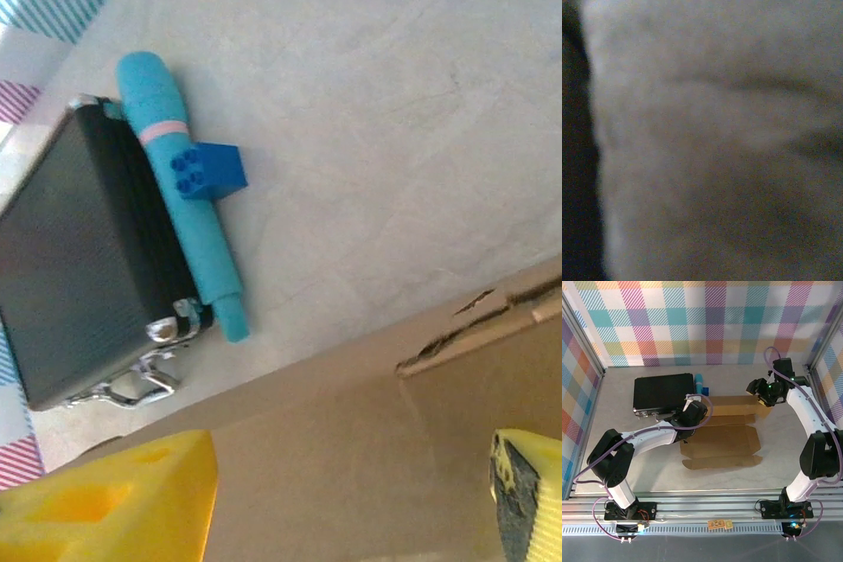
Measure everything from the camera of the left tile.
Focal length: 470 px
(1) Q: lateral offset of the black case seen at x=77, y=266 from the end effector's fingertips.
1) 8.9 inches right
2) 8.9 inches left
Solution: 2
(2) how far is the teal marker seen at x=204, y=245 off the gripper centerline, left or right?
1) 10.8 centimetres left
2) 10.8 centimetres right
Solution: 1
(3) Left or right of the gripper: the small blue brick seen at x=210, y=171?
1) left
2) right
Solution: 1
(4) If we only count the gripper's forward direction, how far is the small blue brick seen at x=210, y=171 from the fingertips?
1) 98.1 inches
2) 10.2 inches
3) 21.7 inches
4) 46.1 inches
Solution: 2
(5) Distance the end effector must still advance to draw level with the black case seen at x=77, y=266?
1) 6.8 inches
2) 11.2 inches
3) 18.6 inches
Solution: 2
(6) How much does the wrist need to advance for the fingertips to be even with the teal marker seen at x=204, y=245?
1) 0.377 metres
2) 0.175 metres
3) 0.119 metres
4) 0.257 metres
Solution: 4
